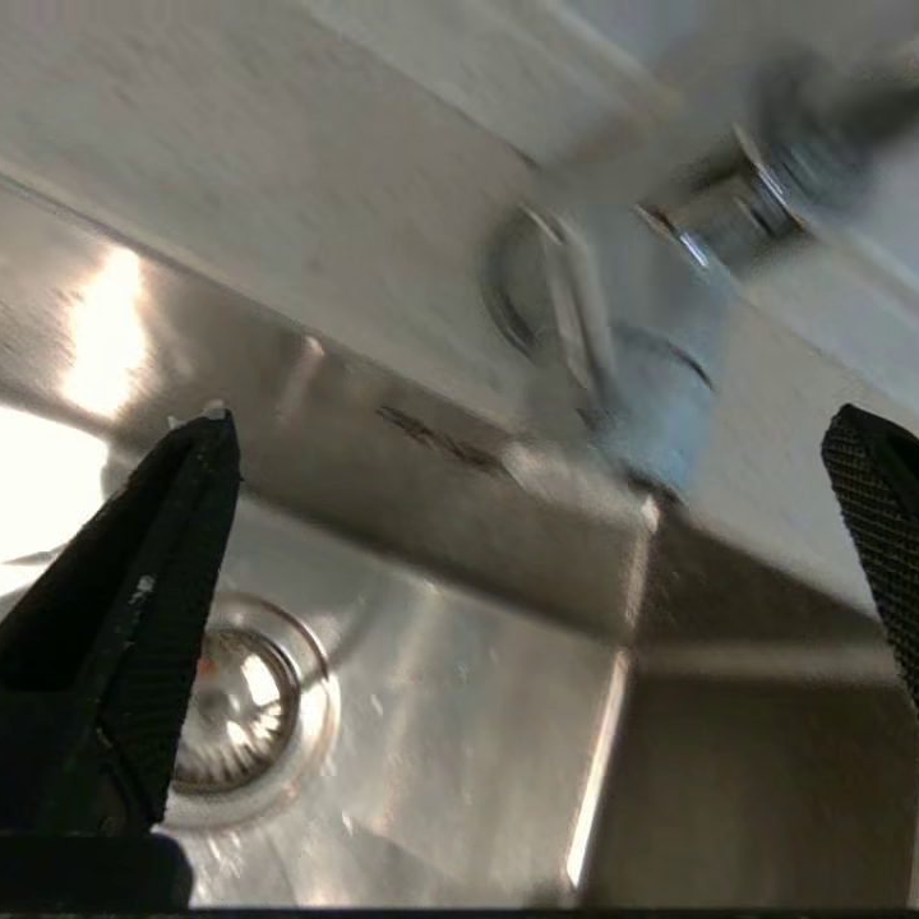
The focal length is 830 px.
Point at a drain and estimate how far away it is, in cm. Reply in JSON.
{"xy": [257, 729], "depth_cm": 44.3}
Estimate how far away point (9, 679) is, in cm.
7.6
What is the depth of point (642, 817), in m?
0.475
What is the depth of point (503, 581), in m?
0.470
